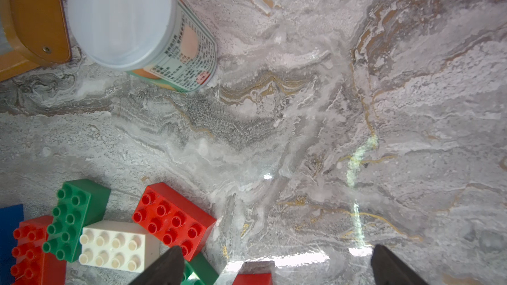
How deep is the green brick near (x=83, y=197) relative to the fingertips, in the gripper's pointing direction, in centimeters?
7.4
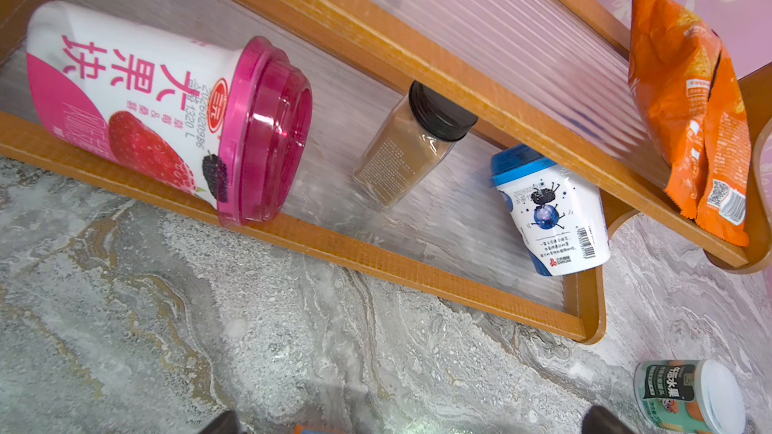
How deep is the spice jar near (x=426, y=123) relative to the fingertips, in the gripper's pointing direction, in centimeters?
14.2
